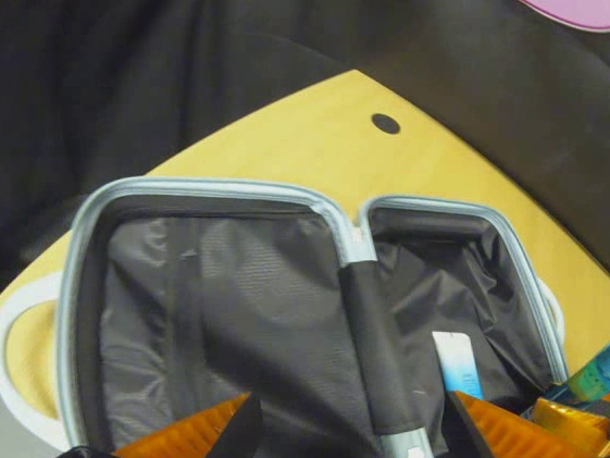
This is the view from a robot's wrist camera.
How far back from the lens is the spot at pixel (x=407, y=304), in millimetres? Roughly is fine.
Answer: 344 millimeters
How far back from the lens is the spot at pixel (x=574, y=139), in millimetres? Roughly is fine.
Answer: 465 millimeters
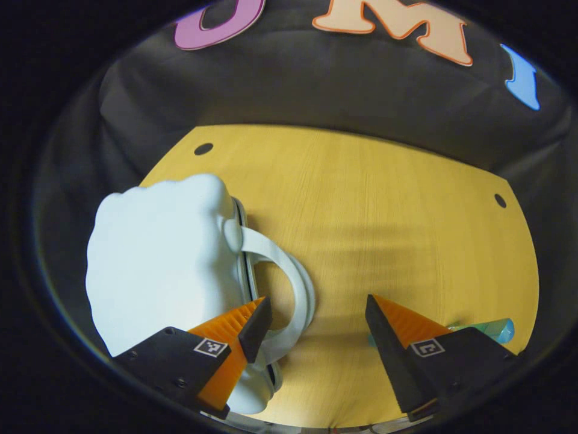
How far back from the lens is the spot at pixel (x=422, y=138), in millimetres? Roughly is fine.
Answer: 362 millimeters
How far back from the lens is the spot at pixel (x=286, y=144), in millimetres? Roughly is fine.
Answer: 418 millimeters
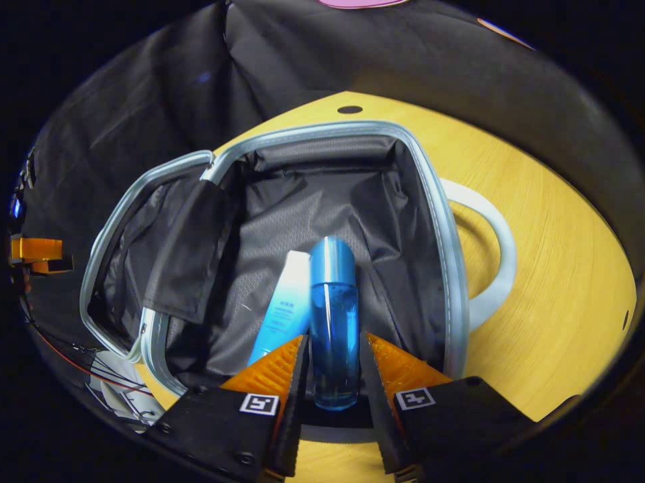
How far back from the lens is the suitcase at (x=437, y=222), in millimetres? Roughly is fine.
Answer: 134 millimeters
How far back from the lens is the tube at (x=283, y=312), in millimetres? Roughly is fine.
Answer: 154 millimeters
